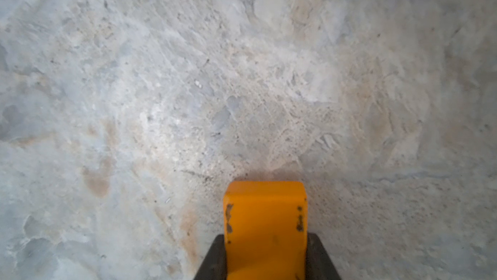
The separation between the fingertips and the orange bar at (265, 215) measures 0.02 m.
